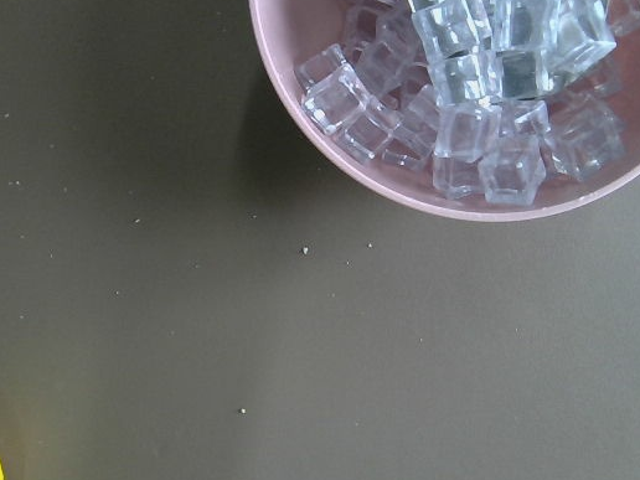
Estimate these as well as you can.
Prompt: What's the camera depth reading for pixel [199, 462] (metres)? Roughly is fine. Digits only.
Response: 0.34

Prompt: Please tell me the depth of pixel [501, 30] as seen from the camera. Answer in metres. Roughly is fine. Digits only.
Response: 0.24

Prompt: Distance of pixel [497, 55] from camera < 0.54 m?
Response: yep

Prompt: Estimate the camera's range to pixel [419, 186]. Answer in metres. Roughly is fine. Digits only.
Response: 0.28

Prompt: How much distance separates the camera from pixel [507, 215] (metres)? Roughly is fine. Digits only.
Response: 0.24

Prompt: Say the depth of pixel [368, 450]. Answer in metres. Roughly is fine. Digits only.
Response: 0.34

